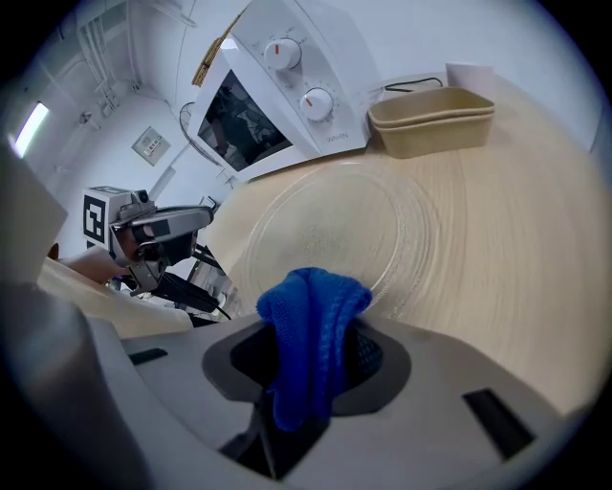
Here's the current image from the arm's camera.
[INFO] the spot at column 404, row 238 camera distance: 12 centimeters.
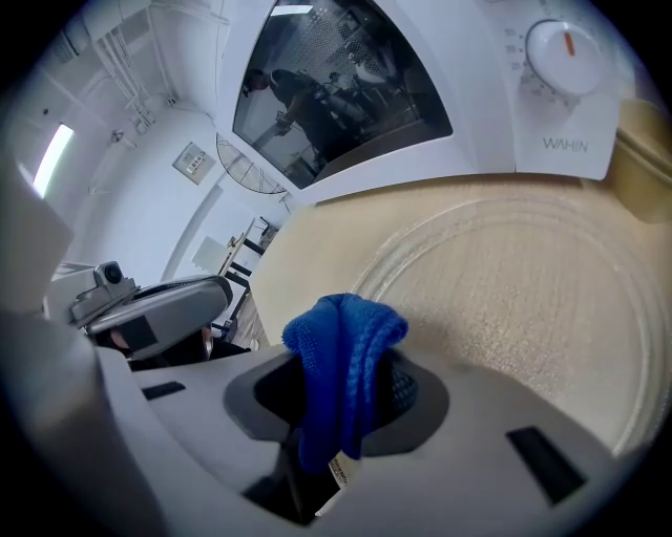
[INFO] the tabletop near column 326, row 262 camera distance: 21 centimeters.
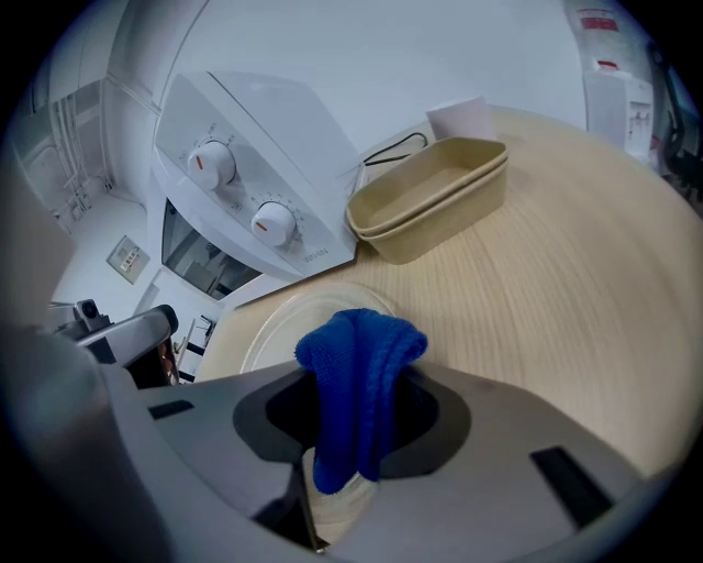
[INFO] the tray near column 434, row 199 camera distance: 11 centimeters.
